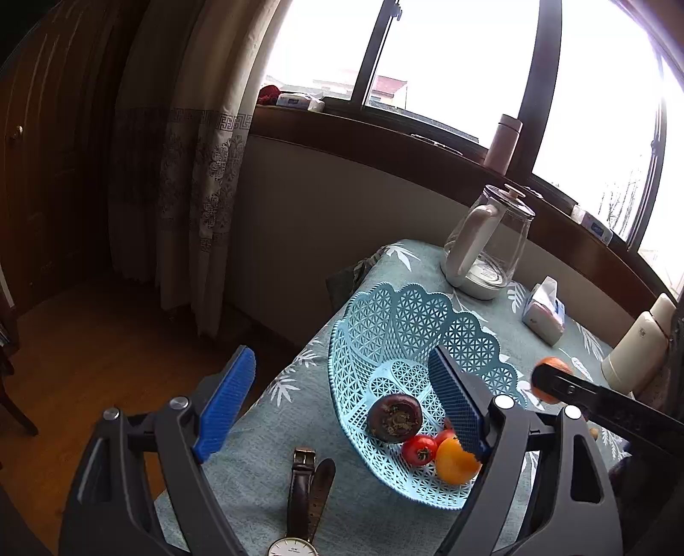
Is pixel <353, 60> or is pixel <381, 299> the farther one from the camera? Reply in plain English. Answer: The more distant is pixel <353, 60>.
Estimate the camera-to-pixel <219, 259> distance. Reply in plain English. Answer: 85.8 centimetres or so.
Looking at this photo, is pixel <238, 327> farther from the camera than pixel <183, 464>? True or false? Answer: true
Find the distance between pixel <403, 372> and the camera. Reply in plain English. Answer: Somewhere near 24.7 centimetres.
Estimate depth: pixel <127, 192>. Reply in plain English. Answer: Estimated at 87.8 centimetres.
